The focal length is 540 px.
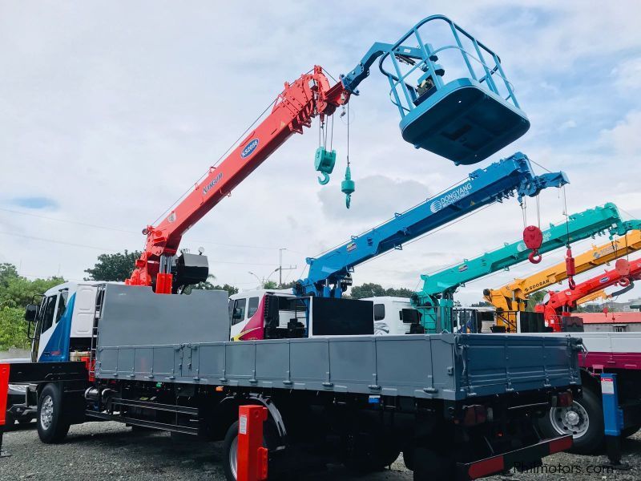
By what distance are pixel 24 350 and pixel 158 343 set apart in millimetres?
19429

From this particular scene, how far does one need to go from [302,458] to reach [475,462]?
1967 millimetres

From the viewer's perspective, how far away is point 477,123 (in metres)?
7.30

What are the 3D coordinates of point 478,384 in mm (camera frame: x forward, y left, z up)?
(4559, -1331, -1209)

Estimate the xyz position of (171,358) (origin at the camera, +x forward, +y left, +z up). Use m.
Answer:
(7.43, 2.05, -1.62)

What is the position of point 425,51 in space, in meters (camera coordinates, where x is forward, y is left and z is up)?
(7.49, -1.46, 2.61)

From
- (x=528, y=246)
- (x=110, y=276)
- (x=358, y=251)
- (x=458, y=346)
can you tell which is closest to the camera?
(x=458, y=346)

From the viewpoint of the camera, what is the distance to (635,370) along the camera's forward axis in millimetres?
7953

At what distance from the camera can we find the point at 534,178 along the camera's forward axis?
11.8 metres

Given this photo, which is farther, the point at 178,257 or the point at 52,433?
the point at 178,257

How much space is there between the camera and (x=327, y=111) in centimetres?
972

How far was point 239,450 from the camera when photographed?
5207 mm

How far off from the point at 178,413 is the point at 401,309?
1232 cm

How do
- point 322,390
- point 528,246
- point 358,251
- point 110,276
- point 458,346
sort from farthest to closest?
point 110,276
point 358,251
point 528,246
point 322,390
point 458,346

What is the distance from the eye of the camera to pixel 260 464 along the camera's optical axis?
536cm

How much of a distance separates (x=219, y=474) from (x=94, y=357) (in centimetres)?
390

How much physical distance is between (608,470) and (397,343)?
4.59 metres

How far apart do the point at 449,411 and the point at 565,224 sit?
13.9 meters

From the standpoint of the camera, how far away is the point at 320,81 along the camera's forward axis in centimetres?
973

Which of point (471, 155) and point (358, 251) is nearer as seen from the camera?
point (471, 155)

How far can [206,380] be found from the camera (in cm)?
673

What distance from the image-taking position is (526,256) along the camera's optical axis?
59.8 feet

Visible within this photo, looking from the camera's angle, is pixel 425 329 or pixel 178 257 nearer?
pixel 178 257
